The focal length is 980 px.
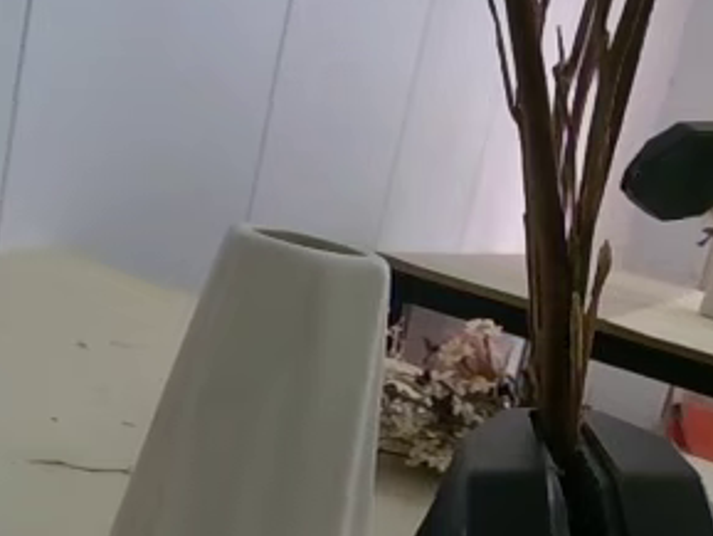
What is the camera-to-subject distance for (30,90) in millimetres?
909

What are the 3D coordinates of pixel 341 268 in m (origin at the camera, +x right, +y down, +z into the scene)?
(-0.003, 0.000, 0.255)

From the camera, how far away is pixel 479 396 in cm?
53.9

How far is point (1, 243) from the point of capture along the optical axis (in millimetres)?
916

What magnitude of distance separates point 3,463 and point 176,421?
0.719 feet

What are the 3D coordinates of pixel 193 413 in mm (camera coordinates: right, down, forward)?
(-42, 38, 259)

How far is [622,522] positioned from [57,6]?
917mm

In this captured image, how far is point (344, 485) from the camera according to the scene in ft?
0.793

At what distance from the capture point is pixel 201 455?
25.5cm

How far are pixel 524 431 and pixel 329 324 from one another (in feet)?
0.574

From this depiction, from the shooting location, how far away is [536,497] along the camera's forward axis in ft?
0.229

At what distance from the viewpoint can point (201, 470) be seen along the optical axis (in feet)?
0.832

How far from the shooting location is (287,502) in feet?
0.790

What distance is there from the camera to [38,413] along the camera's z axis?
0.519 metres

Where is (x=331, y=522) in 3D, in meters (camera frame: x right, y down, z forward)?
(-0.006, 0.063, 0.241)
